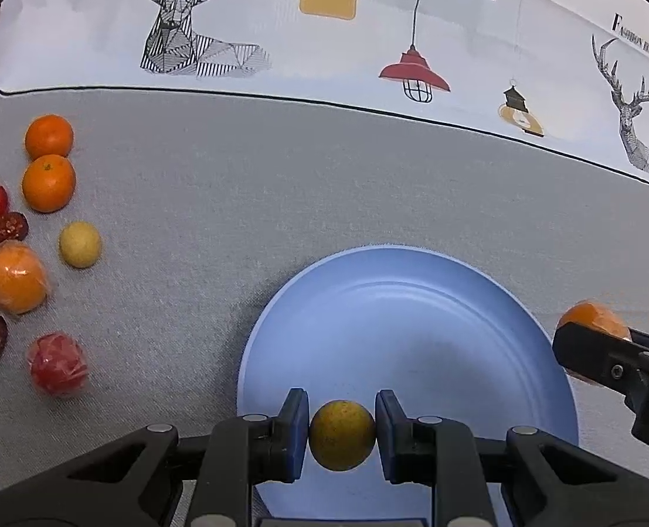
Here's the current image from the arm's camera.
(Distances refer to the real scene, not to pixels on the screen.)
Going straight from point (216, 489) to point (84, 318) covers 18.3 cm.
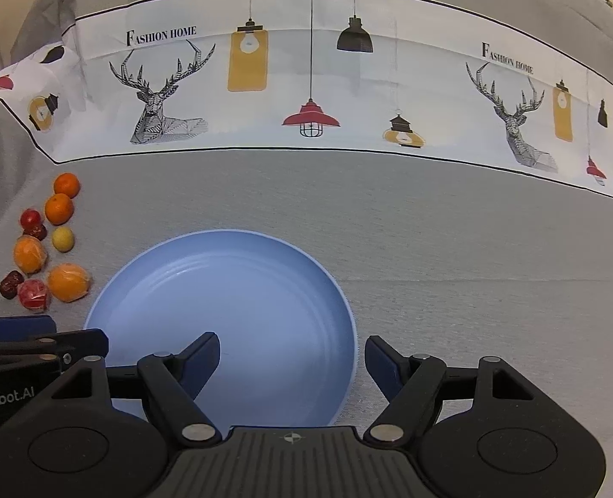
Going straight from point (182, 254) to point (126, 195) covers 15.0 cm.
